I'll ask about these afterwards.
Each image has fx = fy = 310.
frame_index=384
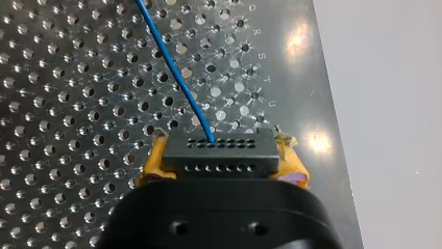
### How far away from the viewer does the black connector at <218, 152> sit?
11.3 centimeters.

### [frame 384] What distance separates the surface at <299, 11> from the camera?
26.2 centimeters.

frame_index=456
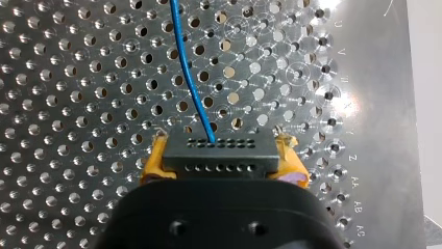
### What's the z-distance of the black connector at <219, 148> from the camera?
11.6 centimeters.

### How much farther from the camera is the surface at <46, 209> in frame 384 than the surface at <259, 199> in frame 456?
17.7 centimeters.

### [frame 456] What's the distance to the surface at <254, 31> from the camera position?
23.6 centimeters.

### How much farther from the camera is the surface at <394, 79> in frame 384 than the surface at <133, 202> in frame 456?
18.7 centimeters.

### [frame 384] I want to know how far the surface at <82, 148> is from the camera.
25.7 centimeters.

